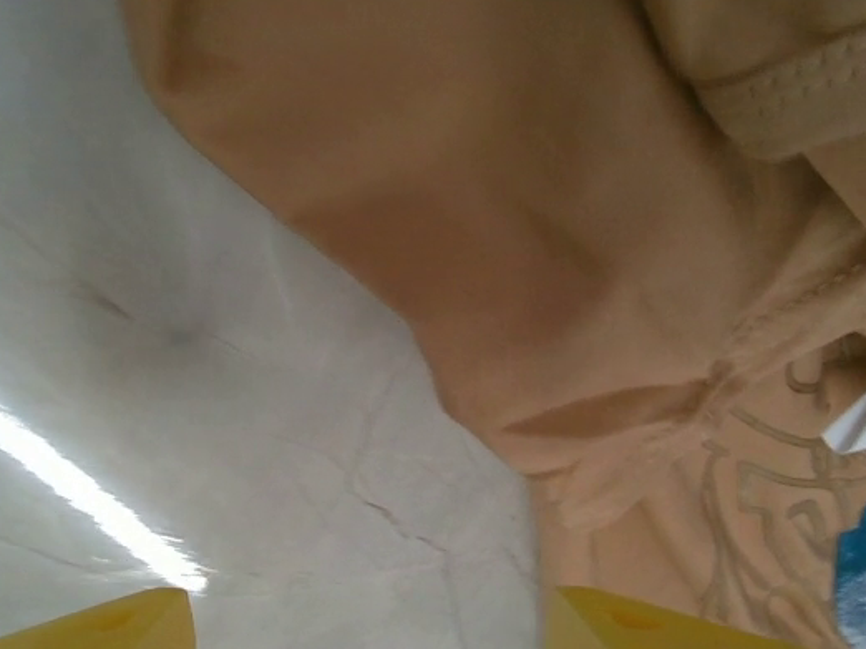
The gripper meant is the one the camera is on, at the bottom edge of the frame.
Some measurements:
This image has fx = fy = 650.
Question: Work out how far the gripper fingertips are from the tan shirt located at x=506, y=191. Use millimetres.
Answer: 68

